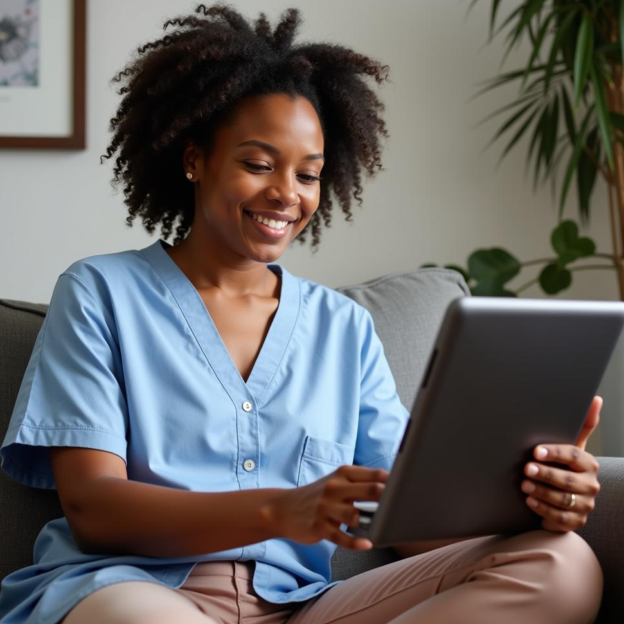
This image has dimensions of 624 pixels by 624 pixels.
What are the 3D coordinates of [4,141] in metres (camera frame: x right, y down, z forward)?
(-0.71, -0.39, 2.11)

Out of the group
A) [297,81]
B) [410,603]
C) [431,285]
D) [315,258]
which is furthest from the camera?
[315,258]

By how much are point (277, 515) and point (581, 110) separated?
1711mm

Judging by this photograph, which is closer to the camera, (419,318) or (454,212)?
(419,318)

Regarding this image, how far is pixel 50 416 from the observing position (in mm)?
1100

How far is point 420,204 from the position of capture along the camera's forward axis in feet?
7.44

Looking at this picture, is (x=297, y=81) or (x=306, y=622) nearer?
(x=306, y=622)

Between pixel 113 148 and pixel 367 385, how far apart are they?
552 mm

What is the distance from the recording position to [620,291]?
2.11 metres

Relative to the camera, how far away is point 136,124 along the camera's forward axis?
4.61 ft

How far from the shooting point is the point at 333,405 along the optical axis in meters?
1.30

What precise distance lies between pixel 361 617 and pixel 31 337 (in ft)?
2.05

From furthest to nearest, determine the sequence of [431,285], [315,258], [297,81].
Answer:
1. [315,258]
2. [431,285]
3. [297,81]

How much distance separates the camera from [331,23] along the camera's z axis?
2227mm

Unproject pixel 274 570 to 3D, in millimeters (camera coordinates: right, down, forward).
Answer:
(-48, 324, 1148)

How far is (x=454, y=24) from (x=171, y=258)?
4.13 ft

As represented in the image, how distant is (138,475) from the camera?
3.77ft

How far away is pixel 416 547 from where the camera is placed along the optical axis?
1318 mm

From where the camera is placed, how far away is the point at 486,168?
7.52 feet

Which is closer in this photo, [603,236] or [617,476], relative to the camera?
[617,476]

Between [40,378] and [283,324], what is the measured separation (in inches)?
14.1

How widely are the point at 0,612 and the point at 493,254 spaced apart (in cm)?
140

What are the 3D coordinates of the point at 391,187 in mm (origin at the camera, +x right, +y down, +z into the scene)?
(197, -307, 2259)
